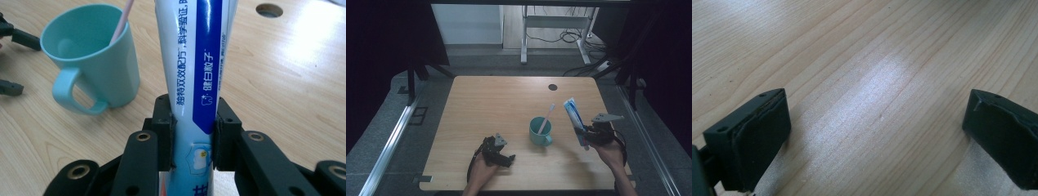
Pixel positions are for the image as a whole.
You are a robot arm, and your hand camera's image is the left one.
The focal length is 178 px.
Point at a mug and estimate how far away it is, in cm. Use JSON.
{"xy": [94, 57], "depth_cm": 15.4}
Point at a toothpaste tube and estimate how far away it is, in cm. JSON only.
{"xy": [196, 73], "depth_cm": 7.6}
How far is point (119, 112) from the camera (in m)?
0.235
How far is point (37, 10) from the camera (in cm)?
38.3
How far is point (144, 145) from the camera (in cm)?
6.6
